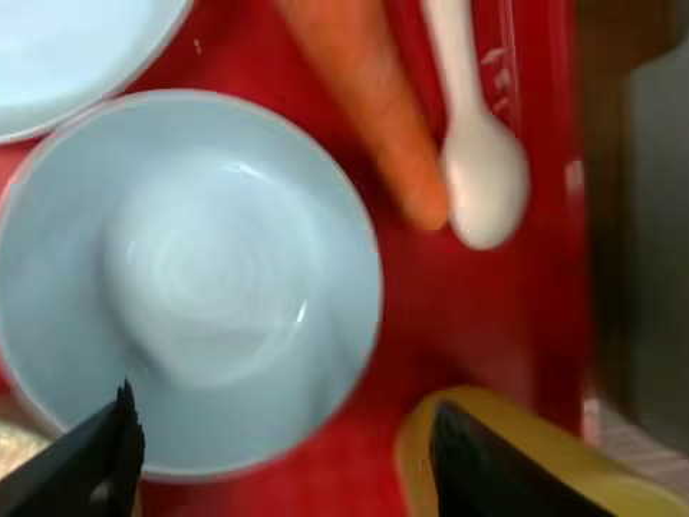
Prompt: Would shoving the pale blue bowl at 187,280 rightward bring it closer to the middle of the picture?
Response: yes

Prompt: Turned upside down by a half turn, would the image show the pale blue bowl at 187,280 in its left half?
Response: no

